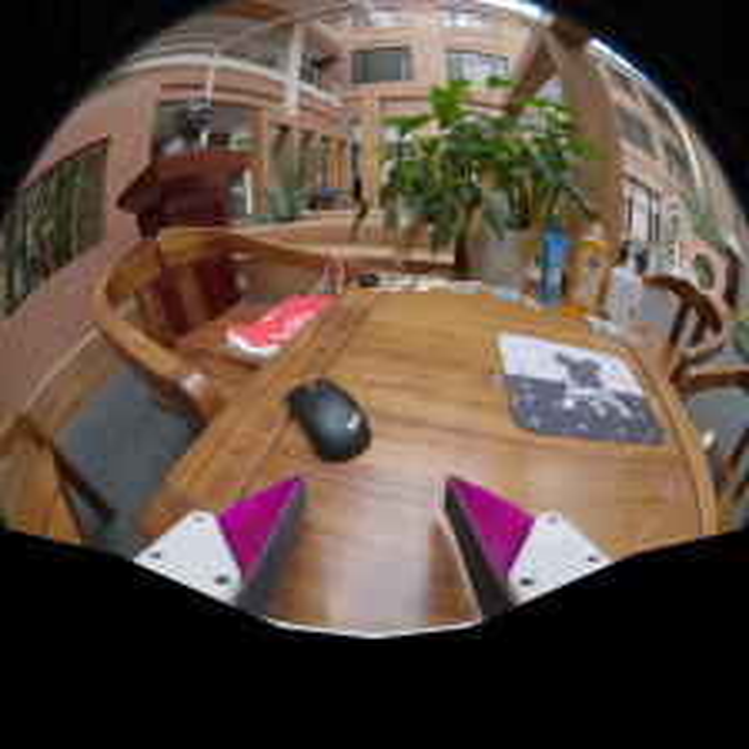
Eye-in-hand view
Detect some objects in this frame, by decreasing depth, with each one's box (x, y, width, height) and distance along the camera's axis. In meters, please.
wooden podium: [117, 147, 134, 187], 0.991 m
red and white bag: [227, 261, 117, 103], 0.604 m
blue tube: [538, 231, 30, 77], 0.473 m
yellow bottle: [565, 221, 47, 93], 0.440 m
wooden chair: [94, 227, 237, 204], 0.365 m
mouse pad: [498, 334, 164, 111], 0.315 m
black computer mouse: [288, 378, 83, 83], 0.247 m

